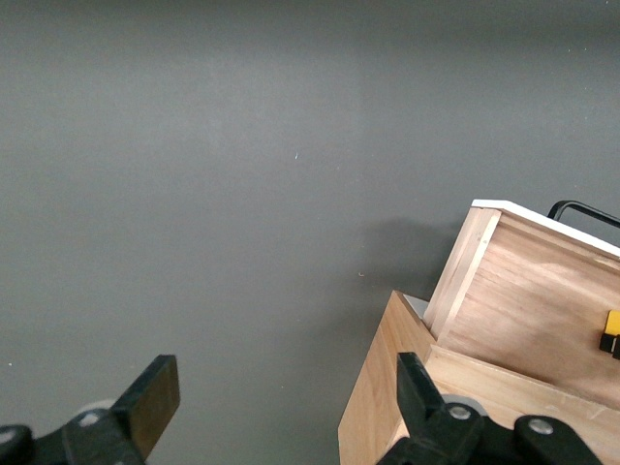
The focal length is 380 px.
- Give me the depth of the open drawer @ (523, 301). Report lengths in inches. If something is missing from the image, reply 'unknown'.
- 18.1 in
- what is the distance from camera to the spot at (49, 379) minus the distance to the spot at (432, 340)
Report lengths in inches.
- 8.4 in
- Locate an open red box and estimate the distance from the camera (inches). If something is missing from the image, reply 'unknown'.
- unknown
